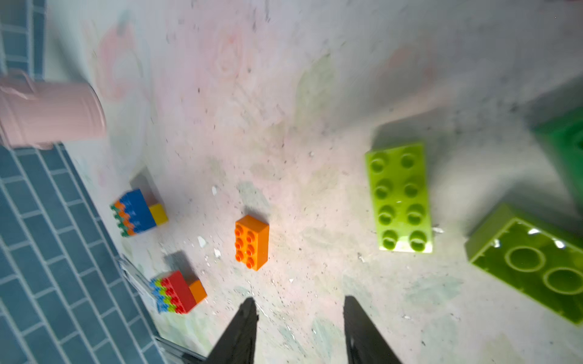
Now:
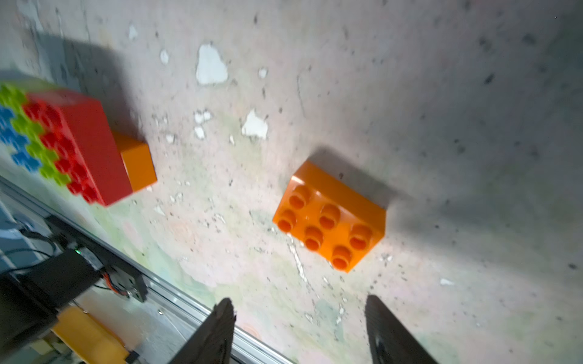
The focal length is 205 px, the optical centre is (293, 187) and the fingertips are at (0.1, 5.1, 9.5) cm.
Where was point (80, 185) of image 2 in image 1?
[178, 307]
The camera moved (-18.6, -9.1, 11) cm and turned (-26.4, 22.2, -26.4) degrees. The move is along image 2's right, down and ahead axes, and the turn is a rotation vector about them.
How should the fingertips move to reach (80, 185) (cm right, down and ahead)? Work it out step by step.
Same point in image 1: (178, 307)
Lens distortion: small, but non-square pixels can throw off triangulation
Depth ≈ 13.7 cm
Right of the camera ≈ -14.4 cm
Down from the camera ≈ -0.1 cm
From the fingertips = (right, down, depth) − fingertips = (-14.4, -0.1, 13.7) − (0.1, 5.1, 9.5) = (-14.5, -5.2, 4.2) cm
If I closed now, would that point be between the fingertips? no
